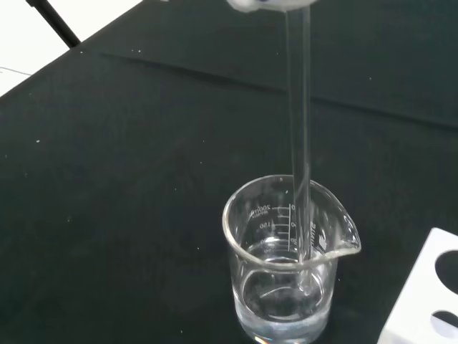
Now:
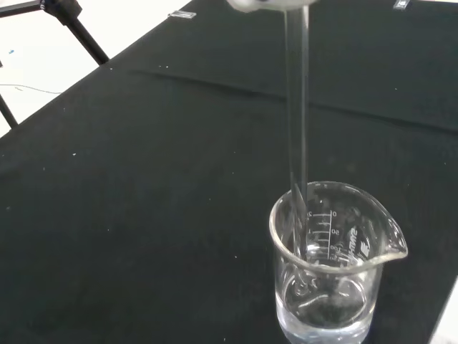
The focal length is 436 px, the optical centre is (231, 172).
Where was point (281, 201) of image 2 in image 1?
[235, 196]
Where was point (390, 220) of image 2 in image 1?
[345, 215]
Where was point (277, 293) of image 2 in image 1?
[234, 287]
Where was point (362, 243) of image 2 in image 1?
[320, 236]
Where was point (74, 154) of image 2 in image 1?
[38, 142]
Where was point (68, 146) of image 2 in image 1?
[32, 133]
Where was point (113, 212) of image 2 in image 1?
[76, 202]
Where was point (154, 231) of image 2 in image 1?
[117, 222]
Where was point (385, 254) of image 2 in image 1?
[338, 249]
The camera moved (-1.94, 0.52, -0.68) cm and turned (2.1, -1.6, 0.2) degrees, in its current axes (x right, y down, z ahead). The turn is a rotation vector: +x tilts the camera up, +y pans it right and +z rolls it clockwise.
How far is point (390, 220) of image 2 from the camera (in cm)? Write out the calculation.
Match in image 1: (345, 215)
Lens distortion: small
Corrected for the turn = (345, 215) rotated by (-2.1, 1.6, -0.2) degrees = (359, 231)
Parallax in x = 359 - 390 = -31 px
Pixels from centre = 359 - 231 = 128 px
Depth = (focal length × move right - pixels from centre × move ahead) / parallax = (436 × (-1.94) - 128 × (-0.68)) / (-31) = (-845.84 - (-87.04)) / (-31) = -758.8 / (-31) = 24.5 cm
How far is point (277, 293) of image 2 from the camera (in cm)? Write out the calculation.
Match in image 1: (234, 287)
Lens distortion: small
Corrected for the turn = (234, 287) rotated by (-2.1, 1.6, -0.2) degrees = (247, 304)
Parallax in x = 247 - 277 = -30 px
Pixels from centre = 247 - 231 = 16 px
Depth = (focal length × move right - pixels from centre × move ahead) / parallax = (436 × (-1.94) - 16 × (-0.68)) / (-30) = (-845.84 - (-10.88)) / (-30) = -834.96 / (-30) = 27.8 cm
